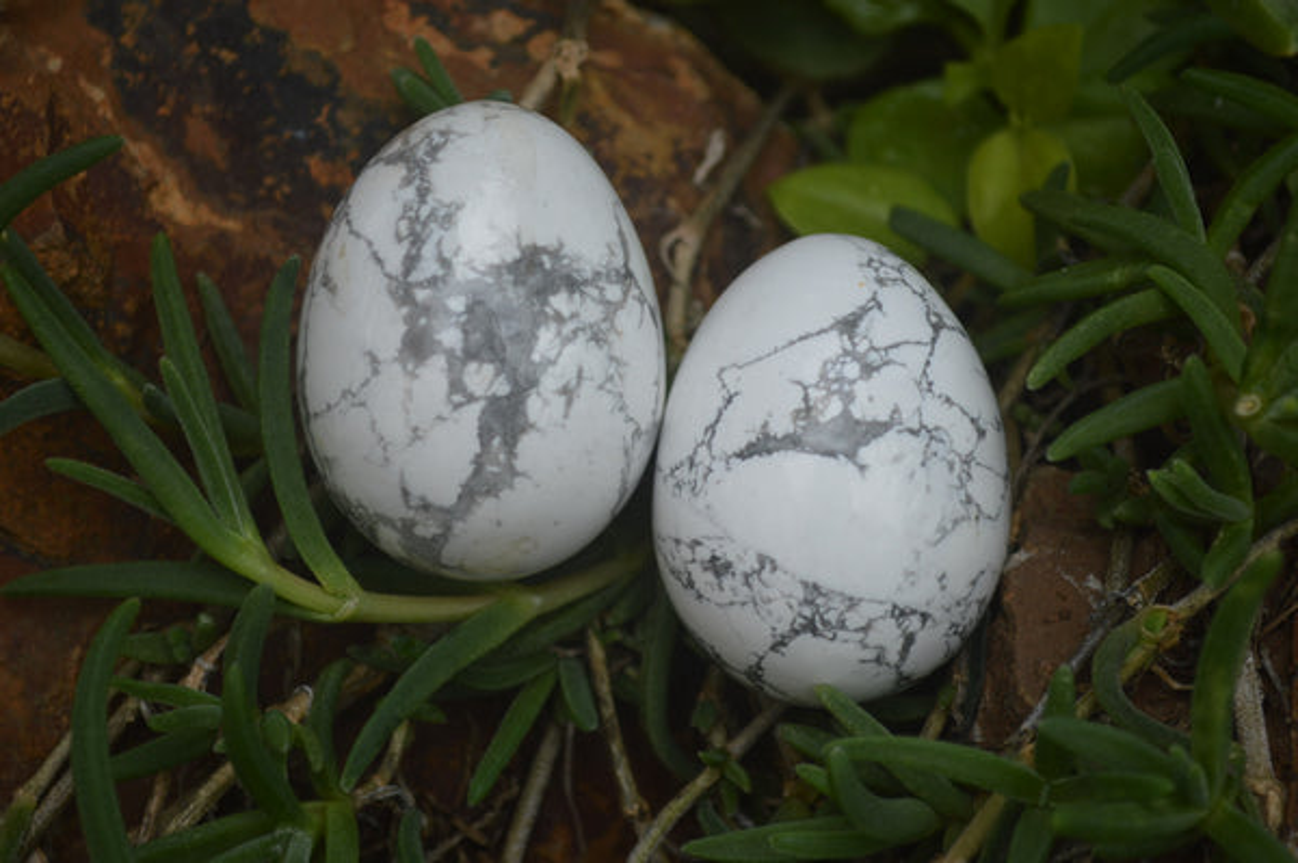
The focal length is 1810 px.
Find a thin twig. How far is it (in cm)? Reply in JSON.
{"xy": [702, 221], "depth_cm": 22.1}
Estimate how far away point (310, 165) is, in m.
0.21
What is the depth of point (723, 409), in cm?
18.4
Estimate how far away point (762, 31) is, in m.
0.24
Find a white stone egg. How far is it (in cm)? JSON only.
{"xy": [481, 344], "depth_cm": 17.6}
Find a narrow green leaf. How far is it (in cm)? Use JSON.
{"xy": [288, 440], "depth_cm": 18.4}
